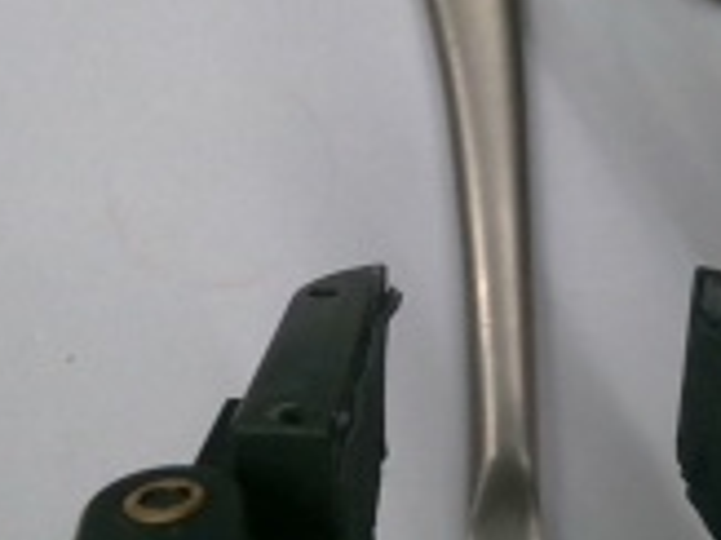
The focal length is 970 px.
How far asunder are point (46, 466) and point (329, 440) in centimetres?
10.1

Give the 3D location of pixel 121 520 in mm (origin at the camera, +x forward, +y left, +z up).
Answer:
(69, 16, -17)

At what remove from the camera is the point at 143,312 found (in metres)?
0.163

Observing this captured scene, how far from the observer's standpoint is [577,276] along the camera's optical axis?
0.517 ft

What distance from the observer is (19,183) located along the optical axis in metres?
0.170

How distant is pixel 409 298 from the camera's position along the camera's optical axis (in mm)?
159

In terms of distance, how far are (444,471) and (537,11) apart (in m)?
0.081

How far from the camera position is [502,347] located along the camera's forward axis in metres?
0.153

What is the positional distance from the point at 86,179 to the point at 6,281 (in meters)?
0.021

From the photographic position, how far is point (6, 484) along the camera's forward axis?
0.159 meters

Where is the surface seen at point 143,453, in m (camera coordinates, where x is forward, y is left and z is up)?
(0.158, 0.034, -0.030)

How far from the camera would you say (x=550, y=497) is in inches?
5.92

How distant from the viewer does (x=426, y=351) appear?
0.157m

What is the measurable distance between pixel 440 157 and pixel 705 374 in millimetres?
80

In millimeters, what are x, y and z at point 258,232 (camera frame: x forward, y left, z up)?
(164, 17, 6)

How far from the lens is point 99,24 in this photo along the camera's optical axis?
6.87 inches

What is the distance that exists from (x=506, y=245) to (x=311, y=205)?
1.32 inches

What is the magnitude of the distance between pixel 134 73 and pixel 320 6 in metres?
0.035
